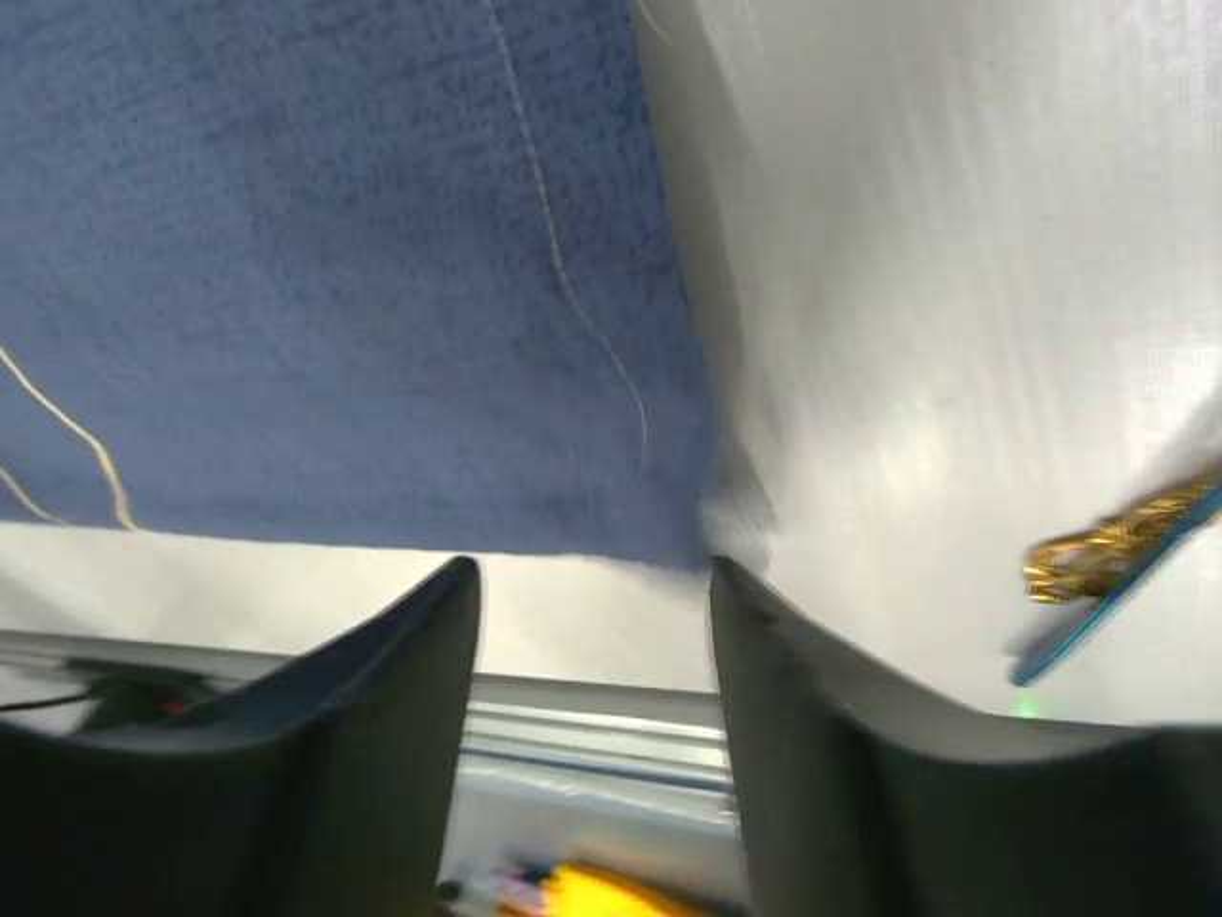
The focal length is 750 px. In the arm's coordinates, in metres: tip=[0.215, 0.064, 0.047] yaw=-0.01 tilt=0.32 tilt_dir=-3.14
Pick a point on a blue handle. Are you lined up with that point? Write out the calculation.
Blue handle: pixel (1116, 597)
Where the gripper would land: (645, 433)
Gap right in the picture ≈ 0.108 m
Gap up in the picture ≈ -0.014 m
Picture right, in the arm's axes = (cos(yaw), sin(yaw)) = (cos(-0.01), sin(-0.01)) = (1.000, -0.010)
Picture up, in the arm's axes = (-sin(yaw), cos(yaw)) = (0.010, 1.000)
Move = gap right × picture right + gap up × picture up = 0.108 × (1.000, -0.010) + (-0.014) × (0.010, 1.000) = (0.108, -0.015) m
Target = tip + move = (0.215, 0.064) + (0.108, -0.015) = (0.323, 0.049) m
Length of the move = √(0.108² + (-0.015)²) = 0.109 m
Lined up (within 0.02 m)? 0.109 ≥ 0.02, so no
